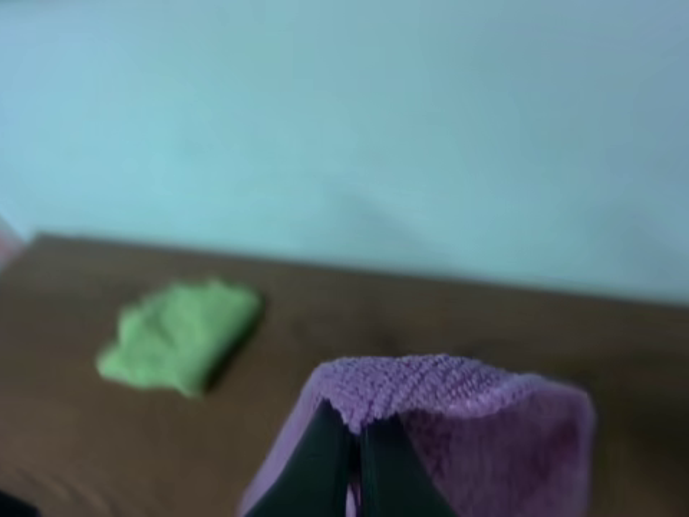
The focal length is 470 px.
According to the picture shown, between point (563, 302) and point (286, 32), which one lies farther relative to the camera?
point (563, 302)

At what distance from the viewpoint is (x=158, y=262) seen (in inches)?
28.16

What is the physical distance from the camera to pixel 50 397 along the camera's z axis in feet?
1.900

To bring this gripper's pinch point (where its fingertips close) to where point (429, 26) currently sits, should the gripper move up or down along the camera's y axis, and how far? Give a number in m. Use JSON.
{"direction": "up", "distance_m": 0.235}

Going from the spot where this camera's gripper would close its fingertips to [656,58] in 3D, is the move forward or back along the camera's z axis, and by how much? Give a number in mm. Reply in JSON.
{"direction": "forward", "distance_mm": 259}

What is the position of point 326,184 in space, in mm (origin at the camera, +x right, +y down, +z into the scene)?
(-21, -90, 566)

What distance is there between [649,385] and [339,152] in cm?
38.5

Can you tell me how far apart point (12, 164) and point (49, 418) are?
0.478 m

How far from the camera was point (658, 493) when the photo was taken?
0.358 metres

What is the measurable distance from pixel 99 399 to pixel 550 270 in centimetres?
54.9

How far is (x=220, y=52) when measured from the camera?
0.490 meters

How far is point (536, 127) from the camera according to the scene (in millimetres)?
425

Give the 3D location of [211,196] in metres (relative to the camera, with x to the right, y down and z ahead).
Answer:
(-0.187, -0.088, 0.660)

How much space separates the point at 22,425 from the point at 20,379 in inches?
3.06

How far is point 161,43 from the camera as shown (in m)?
0.509

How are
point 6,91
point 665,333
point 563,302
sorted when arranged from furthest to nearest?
point 6,91 > point 563,302 > point 665,333

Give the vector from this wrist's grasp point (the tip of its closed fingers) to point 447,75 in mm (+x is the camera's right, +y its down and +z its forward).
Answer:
(93, -202, 328)

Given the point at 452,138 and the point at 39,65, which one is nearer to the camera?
the point at 452,138

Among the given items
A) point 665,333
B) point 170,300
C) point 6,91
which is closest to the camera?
point 665,333

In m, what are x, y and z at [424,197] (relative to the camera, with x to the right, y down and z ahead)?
(0.090, -0.069, 0.526)

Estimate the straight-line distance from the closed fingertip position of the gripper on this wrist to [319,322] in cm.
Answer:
46.6

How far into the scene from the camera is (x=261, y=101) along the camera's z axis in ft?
1.694

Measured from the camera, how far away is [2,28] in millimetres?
577

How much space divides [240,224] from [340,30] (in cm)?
33.3

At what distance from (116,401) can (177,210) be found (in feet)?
0.958

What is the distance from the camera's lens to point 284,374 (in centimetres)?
52.0

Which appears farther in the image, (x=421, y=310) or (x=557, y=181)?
(x=421, y=310)
